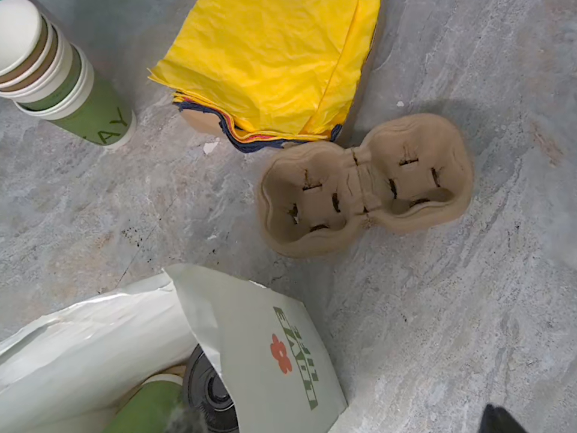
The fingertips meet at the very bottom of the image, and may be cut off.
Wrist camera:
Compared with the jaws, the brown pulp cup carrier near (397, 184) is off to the right.
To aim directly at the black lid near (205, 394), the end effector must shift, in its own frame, down.
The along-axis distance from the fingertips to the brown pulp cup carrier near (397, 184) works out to 34.2 cm.
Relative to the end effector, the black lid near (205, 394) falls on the left.
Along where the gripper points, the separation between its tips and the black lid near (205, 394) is 15.1 cm.
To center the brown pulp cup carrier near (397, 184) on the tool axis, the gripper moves 6.6 cm right and 9.4 cm down.
